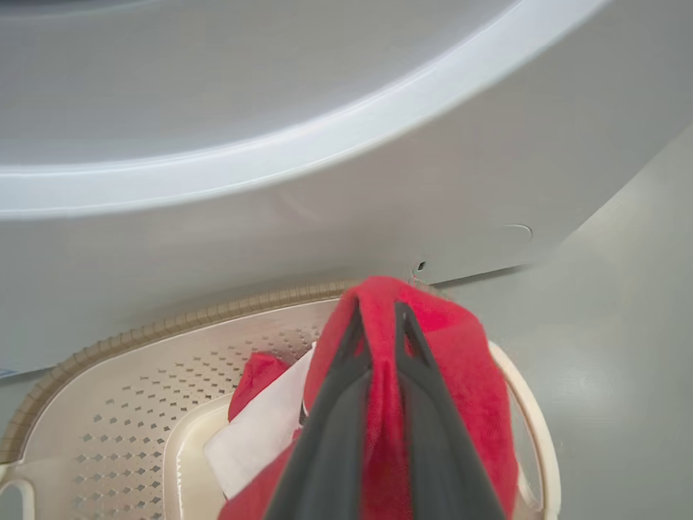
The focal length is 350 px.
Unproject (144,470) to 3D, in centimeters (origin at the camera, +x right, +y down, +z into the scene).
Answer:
(-15.8, 16.5, 28.2)

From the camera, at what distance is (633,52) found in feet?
0.442

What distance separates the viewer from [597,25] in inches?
4.86

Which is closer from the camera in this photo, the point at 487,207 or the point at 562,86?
the point at 562,86

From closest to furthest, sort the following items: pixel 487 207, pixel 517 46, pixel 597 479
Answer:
pixel 517 46 → pixel 487 207 → pixel 597 479

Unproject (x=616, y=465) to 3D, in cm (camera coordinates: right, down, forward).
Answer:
(31.0, 23.8, 35.3)

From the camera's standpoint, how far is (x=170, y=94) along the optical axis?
0.144 metres

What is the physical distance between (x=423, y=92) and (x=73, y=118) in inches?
5.43

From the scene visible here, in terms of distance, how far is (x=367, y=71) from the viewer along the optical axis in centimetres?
14.0

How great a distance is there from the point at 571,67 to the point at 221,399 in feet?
1.095

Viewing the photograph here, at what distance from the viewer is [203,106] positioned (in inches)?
5.86

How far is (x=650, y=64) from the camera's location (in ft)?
0.464

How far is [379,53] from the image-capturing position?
0.135m

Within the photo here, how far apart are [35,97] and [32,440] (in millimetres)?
186

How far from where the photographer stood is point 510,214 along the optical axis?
0.840ft

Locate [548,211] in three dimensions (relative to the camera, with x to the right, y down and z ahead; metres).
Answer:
(0.158, -0.038, 0.262)

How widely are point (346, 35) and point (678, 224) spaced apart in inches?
21.80

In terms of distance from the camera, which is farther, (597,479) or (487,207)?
(597,479)

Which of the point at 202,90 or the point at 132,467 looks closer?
the point at 202,90

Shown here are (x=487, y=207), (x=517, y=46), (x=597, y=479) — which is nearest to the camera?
(x=517, y=46)

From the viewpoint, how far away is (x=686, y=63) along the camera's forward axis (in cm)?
14.2

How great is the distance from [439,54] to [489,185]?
10.4 centimetres

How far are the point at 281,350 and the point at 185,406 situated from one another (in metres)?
0.094
